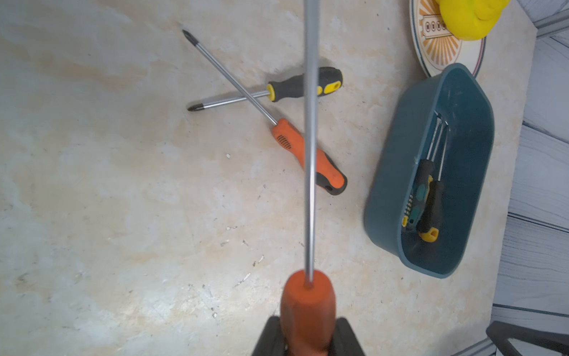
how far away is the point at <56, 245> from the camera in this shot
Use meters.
0.176 meters
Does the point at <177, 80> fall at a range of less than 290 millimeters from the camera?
yes
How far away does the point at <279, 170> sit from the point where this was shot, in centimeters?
25.3 centimeters
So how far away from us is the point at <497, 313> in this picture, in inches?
23.2 inches
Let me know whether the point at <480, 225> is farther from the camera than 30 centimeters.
yes
